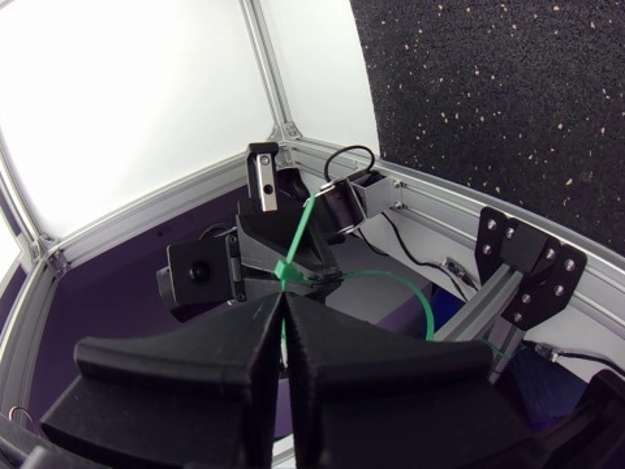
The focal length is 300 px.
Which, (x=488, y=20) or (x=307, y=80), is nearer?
(x=488, y=20)

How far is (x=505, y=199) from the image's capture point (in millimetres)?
321

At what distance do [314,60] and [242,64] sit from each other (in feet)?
0.769

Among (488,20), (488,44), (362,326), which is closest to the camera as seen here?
(362,326)

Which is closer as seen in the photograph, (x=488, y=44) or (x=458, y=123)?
(x=488, y=44)

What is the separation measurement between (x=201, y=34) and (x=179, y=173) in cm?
36.8

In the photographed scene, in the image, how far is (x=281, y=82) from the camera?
0.695m

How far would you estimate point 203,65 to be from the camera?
24.10 inches

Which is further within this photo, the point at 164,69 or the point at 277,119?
the point at 277,119

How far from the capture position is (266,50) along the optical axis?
642mm

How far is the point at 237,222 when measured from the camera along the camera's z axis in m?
0.171

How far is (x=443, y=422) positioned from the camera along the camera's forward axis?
0.036 m

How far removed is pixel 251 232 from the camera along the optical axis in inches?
6.40

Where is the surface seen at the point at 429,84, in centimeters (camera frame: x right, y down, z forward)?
(16.0, -19.8, 33.8)

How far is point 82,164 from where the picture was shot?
542mm

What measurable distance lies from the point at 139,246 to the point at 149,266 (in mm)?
284

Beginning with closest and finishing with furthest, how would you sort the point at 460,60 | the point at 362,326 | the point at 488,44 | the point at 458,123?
the point at 362,326
the point at 488,44
the point at 460,60
the point at 458,123

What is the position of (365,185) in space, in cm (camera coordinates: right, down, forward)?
(8.7, -7.9, 47.7)

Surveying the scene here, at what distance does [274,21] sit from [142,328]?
206.8 centimetres

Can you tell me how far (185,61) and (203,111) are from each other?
0.140 m

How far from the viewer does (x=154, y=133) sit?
617 millimetres

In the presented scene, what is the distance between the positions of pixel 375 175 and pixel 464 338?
32.9 centimetres

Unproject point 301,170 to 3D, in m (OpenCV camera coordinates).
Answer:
(-0.028, -0.168, 0.761)
